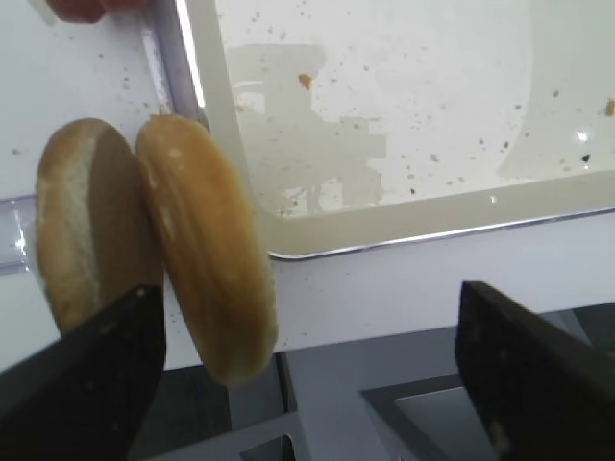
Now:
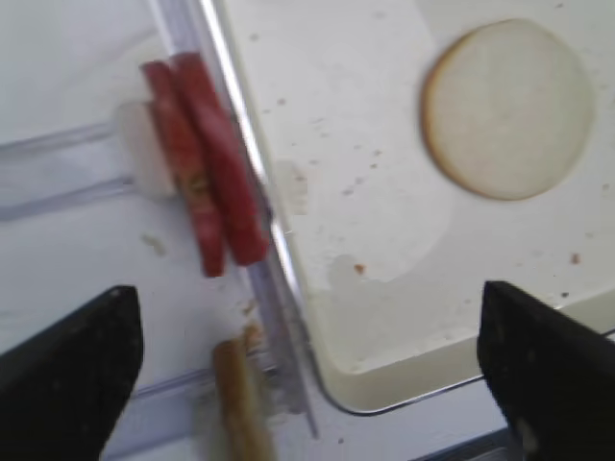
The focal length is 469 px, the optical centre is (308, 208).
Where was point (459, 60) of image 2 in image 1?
out of view
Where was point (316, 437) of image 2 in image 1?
hidden
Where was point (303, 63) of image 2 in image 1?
out of view
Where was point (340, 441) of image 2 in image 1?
hidden
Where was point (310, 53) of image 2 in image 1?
out of view
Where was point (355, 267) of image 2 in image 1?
[295, 80]
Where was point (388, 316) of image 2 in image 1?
[334, 153]
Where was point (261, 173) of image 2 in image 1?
out of view
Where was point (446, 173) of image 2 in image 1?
out of view
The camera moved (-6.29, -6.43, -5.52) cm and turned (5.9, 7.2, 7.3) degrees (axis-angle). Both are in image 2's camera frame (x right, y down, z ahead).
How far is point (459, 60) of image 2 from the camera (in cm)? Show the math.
Same point in image 1: out of view, so can't triangulate
Depth ≈ 25.3 cm
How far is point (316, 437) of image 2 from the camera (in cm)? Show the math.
Same point in image 1: hidden, so can't triangulate
Depth ≈ 27.7 cm
